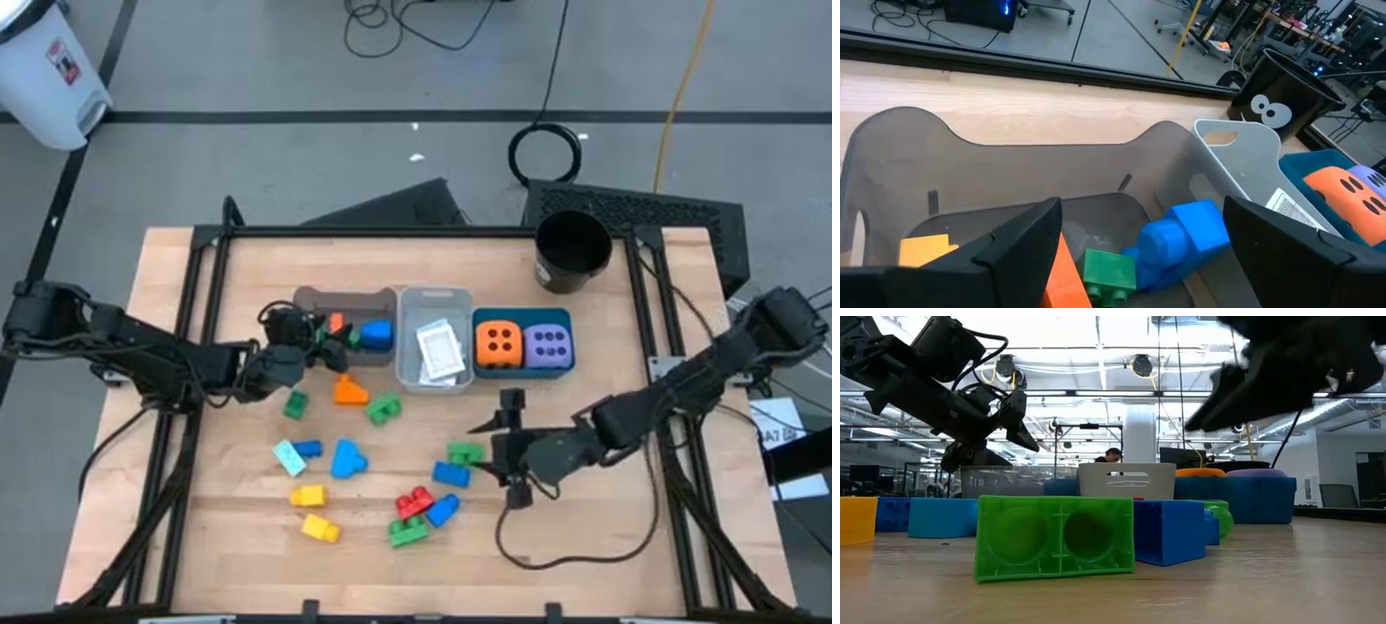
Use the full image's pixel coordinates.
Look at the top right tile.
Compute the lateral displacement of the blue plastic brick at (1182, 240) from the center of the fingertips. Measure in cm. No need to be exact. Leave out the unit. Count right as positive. 3
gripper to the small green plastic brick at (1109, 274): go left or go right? left
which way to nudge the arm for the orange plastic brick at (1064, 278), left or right left
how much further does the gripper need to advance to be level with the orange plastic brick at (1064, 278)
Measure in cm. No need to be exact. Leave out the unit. 2
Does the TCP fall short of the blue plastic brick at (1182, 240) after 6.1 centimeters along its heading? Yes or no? No.
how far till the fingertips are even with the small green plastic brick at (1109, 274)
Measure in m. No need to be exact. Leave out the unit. 0.03
